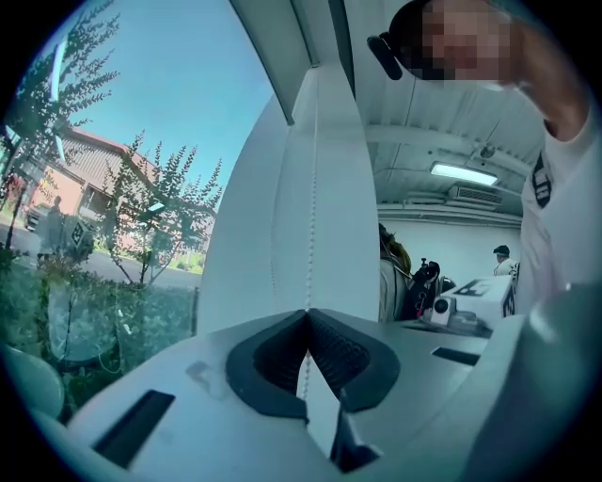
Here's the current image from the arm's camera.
What is the distance between the camera and point [390, 131]?
[A] 57 cm [B] 111 cm [C] 219 cm
[B]
depth from camera for point [343, 193]
[A] 26 cm [B] 16 cm [C] 10 cm [D] 6 cm
[A]
How far are point [410, 196] and the blind at [338, 226] from each other?
[A] 264 cm [B] 134 cm
[A]
Distance from point [416, 182] to point [372, 117]?
[A] 195 cm [B] 286 cm [C] 133 cm
[C]
I want to know how far point [330, 166] is from point [343, 193].
[A] 16 cm [B] 4 cm [C] 8 cm [D] 34 cm
[C]
Find the distance between the blind at [338, 226] and the camera.
[A] 25 cm [B] 13 cm
[A]
which is deeper point [416, 182] or point [330, 166]
[A] point [330, 166] [B] point [416, 182]
[B]
For this image, determine the depth of point [410, 196].
[A] 95 cm [B] 203 cm
[B]
